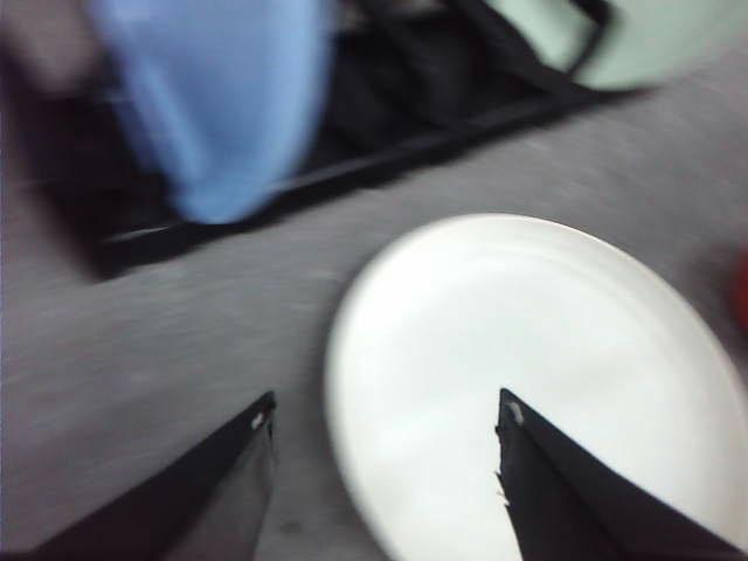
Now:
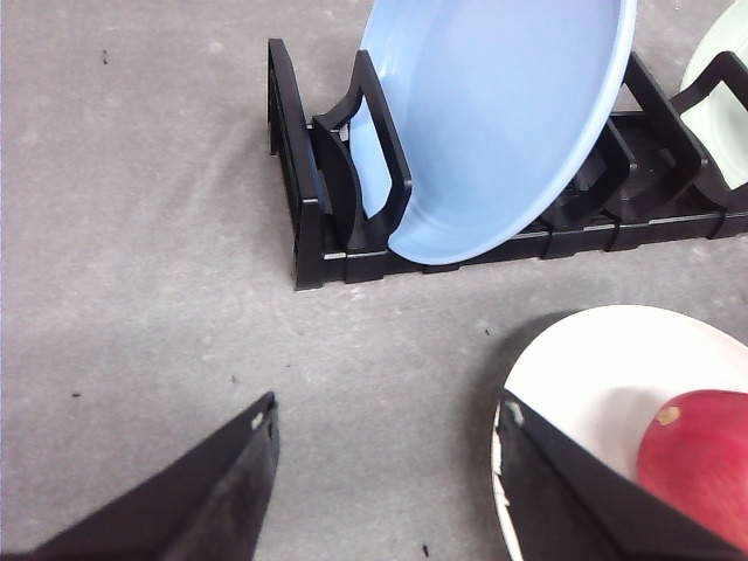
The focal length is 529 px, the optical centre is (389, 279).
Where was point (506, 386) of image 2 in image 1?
[341, 337]
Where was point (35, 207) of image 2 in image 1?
out of view
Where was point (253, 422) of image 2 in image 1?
on the gripper
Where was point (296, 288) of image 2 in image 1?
[97, 281]
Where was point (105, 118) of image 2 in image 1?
out of view
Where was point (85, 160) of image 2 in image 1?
out of view
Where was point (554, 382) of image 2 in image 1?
[399, 319]
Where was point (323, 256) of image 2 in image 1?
[108, 240]
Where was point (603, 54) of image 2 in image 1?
out of view
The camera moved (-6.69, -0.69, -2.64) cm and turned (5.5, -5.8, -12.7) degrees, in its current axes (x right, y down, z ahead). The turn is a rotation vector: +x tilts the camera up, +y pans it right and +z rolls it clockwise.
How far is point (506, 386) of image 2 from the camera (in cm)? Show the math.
Match in image 1: (341, 337)
Lens distortion: small
Without the rotation = (341, 337) rotated by (-5.5, 5.8, 12.7) degrees = (377, 382)
Disparity in x = 377 - 506 = -129 px
Pixels from centre = 377 - 389 = -12 px
Depth = (focal length × move right - pixels from centre × move ahead) / disparity = (529 × (-6.69) - (-12) × (-2.64)) / (-129) = (-3539.01 - 31.68) / (-129) = -3570.69 / (-129) = 27.7 cm
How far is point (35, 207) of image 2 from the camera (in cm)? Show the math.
Match in image 1: out of view, so can't triangulate
Estimated depth ≈ 30.7 cm
